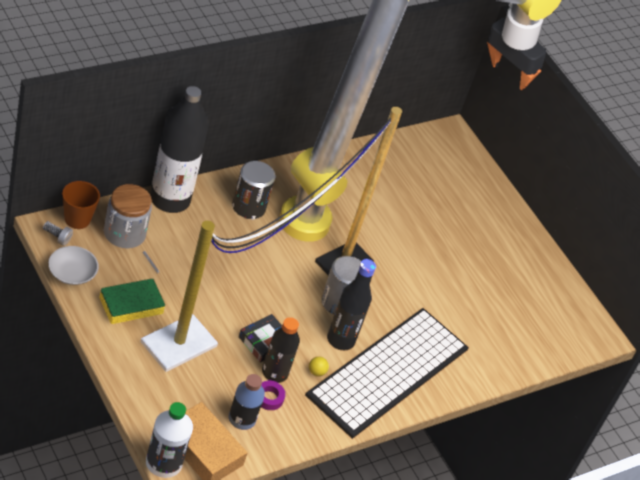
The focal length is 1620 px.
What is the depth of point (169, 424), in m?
2.875
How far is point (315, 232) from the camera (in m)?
3.414
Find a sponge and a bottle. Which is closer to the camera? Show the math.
Sponge: pixel (132, 301), depth ≈ 318.7 cm
Bottle: pixel (169, 441), depth ≈ 288.3 cm
Compare the depths: 288.3 < 318.7
Answer: bottle
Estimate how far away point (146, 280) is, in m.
3.230
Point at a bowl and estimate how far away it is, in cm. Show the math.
Position in the image: (73, 265)
Edge pixels: (49, 265), (97, 265)
Apparent size = 97 - 49 = 48 px
Actual size ≈ 9.5 cm
Depth = focal length × actual size / apparent size = 1620 × 9.5 / 48 = 320.6 cm
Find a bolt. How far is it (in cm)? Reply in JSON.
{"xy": [59, 232], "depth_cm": 326.7}
